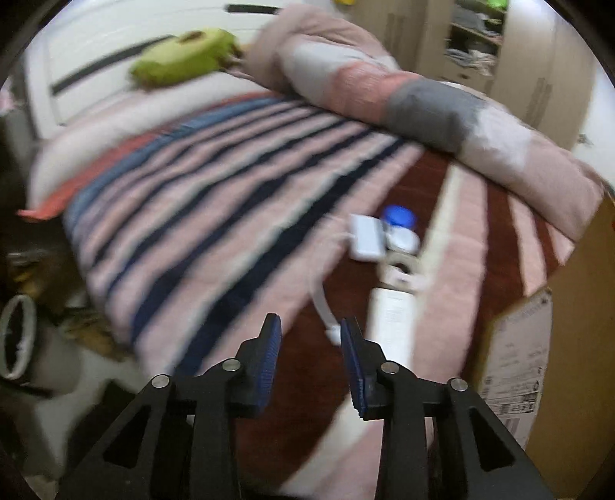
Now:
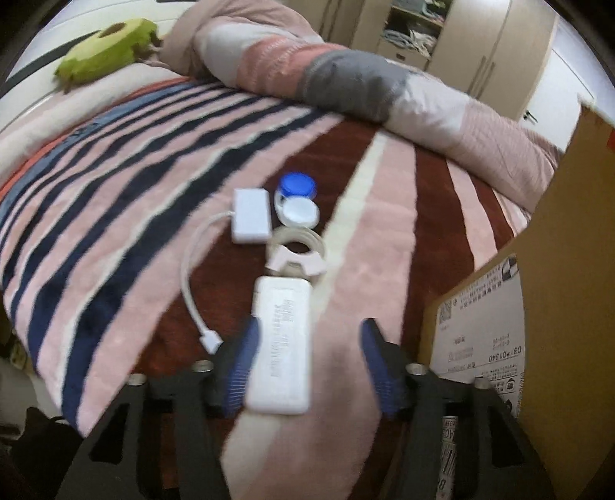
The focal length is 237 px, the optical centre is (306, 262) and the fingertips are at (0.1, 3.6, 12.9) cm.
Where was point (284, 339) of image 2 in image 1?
[395, 335]
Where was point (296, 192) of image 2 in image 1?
[400, 222]
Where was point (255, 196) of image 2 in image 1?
[369, 223]
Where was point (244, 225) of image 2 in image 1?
[363, 246]
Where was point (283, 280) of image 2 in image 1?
[395, 292]
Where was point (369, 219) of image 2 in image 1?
[451, 250]
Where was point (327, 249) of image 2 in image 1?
[423, 271]
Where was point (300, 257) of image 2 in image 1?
[407, 277]
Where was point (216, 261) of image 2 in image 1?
[339, 272]
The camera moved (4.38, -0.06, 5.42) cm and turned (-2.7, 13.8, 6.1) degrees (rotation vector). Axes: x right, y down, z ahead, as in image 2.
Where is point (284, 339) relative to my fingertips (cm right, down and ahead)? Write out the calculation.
Match in image 1: (395, 335)
Lens distortion: too large to triangulate
Estimated depth ≈ 12.9 cm
Right of the camera ≈ -1.3 cm
Down from the camera ≈ 4.4 cm
Offset = (right, down, depth) - fingertips = (-1.3, 4.4, 12.9) - (0.1, 3.6, 12.9) = (-1.4, 0.8, 0.0) cm
Between the fingers? yes
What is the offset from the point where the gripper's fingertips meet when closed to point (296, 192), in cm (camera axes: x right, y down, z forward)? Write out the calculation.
Match in image 1: (400, 222)
Lens distortion: too large to triangulate
Estimated depth ≈ 19.7 cm
Right of the camera ≈ -0.9 cm
Down from the camera ≈ -6.0 cm
Offset = (right, down, depth) - fingertips = (-0.9, -6.0, 19.7) - (0.1, 3.6, 12.9) = (-1.0, -9.6, 6.8) cm
Between the fingers? no
